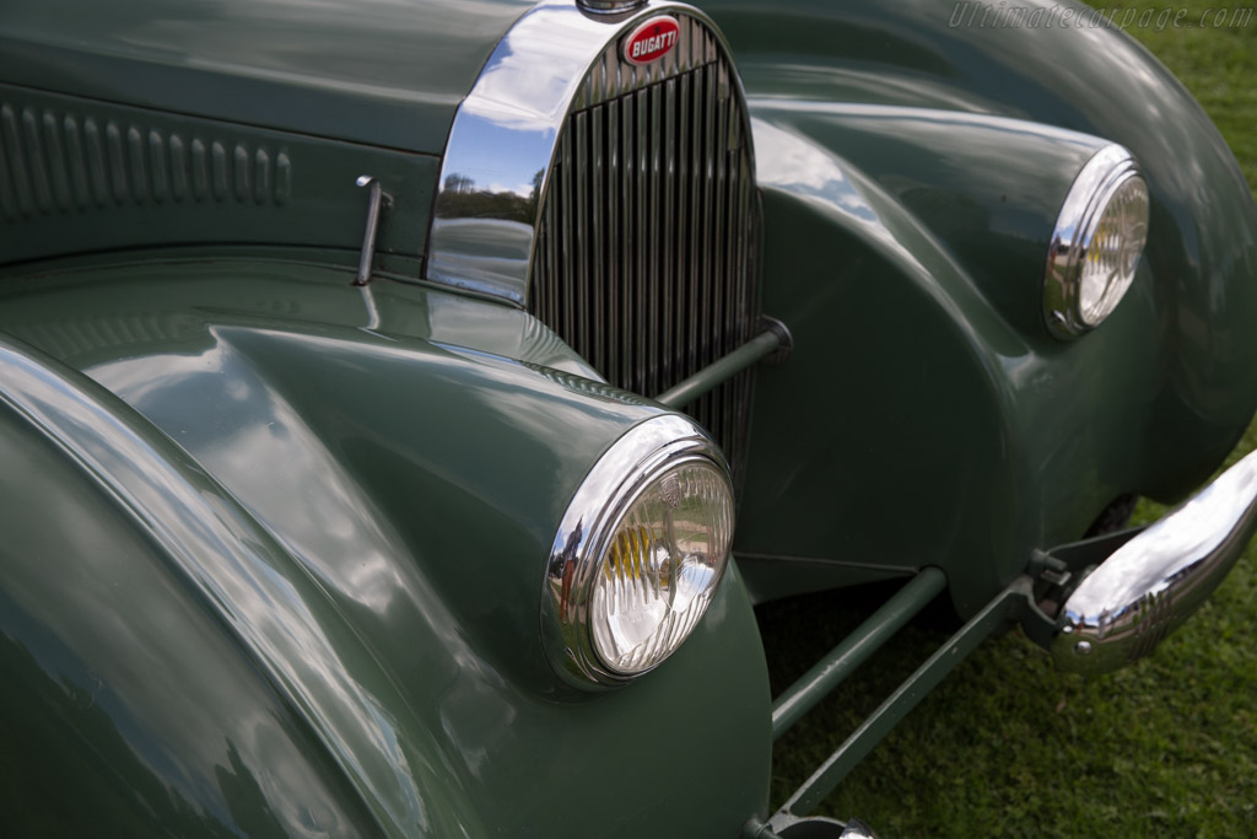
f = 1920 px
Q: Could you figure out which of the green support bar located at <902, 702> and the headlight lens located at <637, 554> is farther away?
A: I think the green support bar.
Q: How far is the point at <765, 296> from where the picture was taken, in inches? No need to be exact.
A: It's about 88 inches away.
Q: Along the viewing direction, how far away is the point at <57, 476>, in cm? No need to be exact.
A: 144 centimetres.
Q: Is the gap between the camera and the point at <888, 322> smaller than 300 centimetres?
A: Yes.
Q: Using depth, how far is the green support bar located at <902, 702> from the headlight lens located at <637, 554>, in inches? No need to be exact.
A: About 20 inches.
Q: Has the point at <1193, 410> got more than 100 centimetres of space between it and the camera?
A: Yes.
